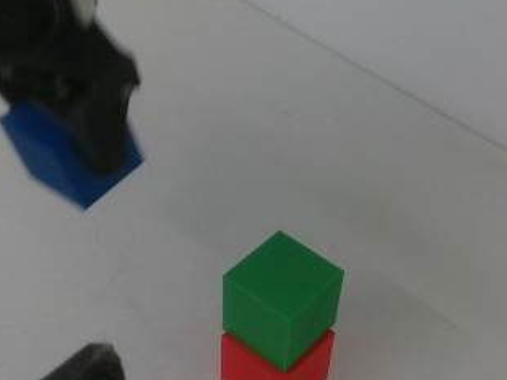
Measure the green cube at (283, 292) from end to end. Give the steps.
Actual span ~ 7.0 cm
Edge pixels: (245, 345), (313, 252)
Span in pixels = sqrt((313 - 245)**2 + (345 - 252)**2) = 115 px
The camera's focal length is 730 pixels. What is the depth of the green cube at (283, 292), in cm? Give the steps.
Distance = focal length * actual span / span in pixels = 730 * 7.0 / 115 = 44.4 cm
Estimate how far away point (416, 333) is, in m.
0.530
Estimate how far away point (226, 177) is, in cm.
62.6
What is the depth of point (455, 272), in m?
0.577
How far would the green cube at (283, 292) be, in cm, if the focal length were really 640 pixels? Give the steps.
Distance = focal length * actual span / span in pixels = 640 * 7.0 / 115 = 39.0 cm
